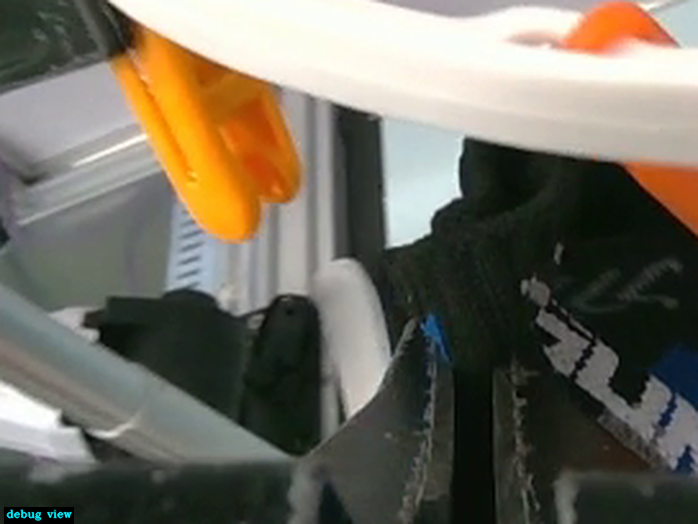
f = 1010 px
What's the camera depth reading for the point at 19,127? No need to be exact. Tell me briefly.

The depth is 780mm.

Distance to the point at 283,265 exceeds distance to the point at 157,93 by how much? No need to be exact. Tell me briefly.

471mm.

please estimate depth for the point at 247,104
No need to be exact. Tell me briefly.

Roughly 168mm.

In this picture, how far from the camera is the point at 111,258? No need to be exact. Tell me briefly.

That's 738mm.

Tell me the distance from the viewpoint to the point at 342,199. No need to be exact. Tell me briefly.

It's 650mm away.

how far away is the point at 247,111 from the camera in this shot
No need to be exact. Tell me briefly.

The depth is 169mm.

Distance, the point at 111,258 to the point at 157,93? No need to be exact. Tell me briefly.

My estimate is 586mm.

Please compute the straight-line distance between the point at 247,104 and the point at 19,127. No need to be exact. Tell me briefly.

657mm

